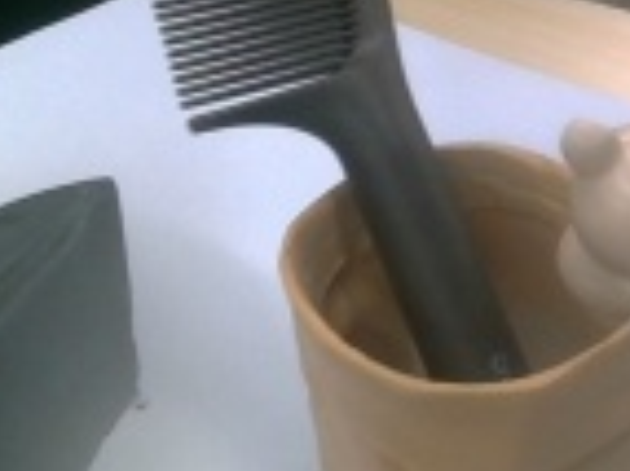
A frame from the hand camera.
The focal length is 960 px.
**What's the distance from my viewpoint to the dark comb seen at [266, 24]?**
19.0 cm

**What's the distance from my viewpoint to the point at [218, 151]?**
38.0 cm

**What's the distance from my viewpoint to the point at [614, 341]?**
14.6 cm

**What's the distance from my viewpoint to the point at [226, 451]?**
25.6 cm

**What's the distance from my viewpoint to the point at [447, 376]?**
18.6 cm

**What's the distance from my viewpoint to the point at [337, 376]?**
16.4 cm

